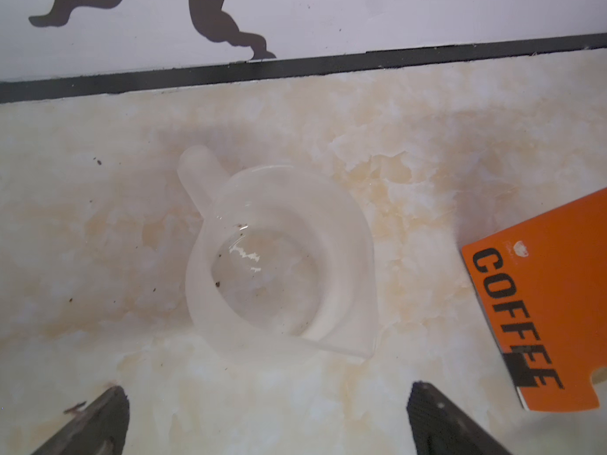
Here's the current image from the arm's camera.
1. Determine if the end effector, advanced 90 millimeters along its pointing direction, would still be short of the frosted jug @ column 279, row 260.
Yes.
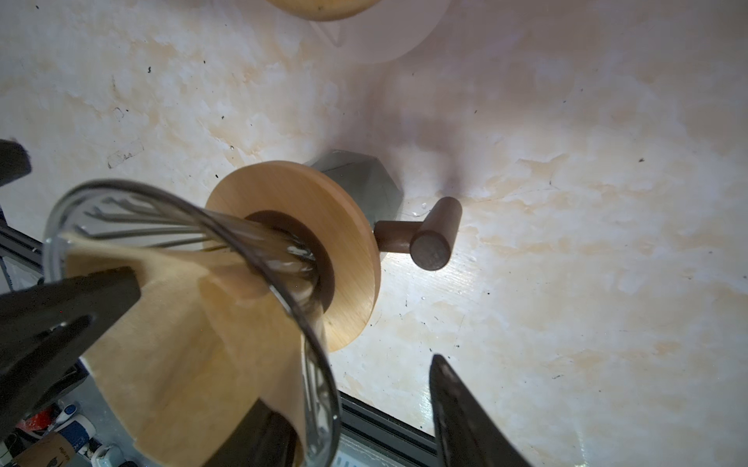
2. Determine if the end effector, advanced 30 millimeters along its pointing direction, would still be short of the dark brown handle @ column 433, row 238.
Yes.
